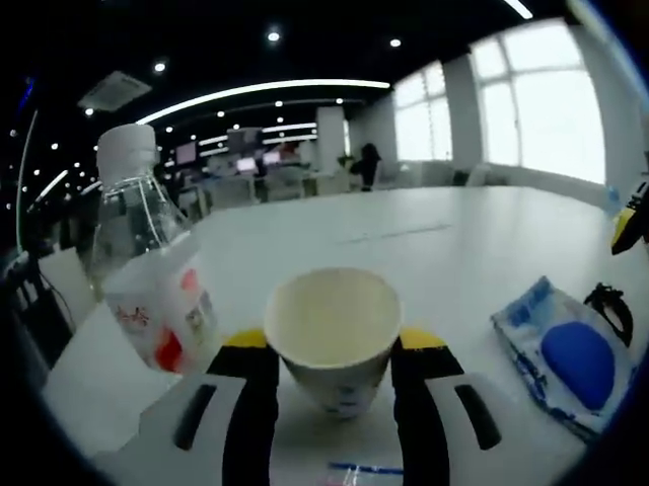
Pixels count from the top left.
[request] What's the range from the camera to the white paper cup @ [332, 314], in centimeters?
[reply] 11.1 cm.
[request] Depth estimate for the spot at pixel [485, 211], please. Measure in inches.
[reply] 21.6 in.
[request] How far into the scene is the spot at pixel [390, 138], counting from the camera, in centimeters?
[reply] 438.5 cm.
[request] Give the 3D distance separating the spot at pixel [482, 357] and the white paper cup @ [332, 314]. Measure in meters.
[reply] 0.132 m.
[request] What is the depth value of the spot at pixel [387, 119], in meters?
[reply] 4.301 m.
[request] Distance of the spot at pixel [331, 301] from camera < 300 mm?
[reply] Yes.
